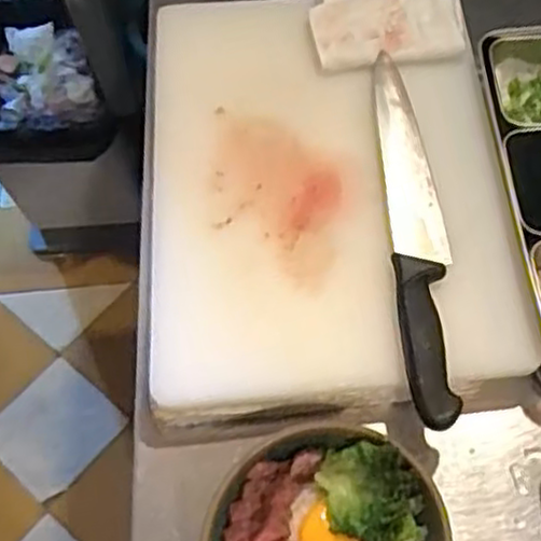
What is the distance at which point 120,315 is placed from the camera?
5.384 feet

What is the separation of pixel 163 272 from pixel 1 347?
44.61 inches

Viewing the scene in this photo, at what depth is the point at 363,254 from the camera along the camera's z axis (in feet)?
2.076

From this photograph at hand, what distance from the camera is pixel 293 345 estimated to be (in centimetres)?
60.7

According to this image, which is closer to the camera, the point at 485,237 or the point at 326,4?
the point at 485,237

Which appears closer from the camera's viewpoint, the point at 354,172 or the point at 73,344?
the point at 354,172

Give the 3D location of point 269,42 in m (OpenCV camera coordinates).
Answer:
(0.000, -0.224, 0.751)

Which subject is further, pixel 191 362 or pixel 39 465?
pixel 39 465

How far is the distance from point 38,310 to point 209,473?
46.57 inches

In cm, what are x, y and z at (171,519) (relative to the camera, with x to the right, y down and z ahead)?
(-7.2, 18.5, 60.7)

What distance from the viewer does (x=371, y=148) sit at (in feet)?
2.234

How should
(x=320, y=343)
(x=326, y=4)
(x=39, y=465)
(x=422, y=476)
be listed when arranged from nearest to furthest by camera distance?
(x=422, y=476) → (x=320, y=343) → (x=326, y=4) → (x=39, y=465)

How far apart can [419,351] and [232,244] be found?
0.610 feet

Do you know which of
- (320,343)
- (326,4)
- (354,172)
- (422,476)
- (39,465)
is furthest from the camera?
(39,465)

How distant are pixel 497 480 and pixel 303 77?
15.50 inches

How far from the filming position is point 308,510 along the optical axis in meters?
0.553

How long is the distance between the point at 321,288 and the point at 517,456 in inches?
7.97

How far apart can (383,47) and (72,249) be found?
1162mm

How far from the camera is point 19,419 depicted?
1.609 m

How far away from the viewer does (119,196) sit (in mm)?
1547

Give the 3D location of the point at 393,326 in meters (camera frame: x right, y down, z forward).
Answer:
(0.096, 0.043, 0.602)

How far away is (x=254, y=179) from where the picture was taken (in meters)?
0.677

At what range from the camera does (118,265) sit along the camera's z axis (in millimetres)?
1735
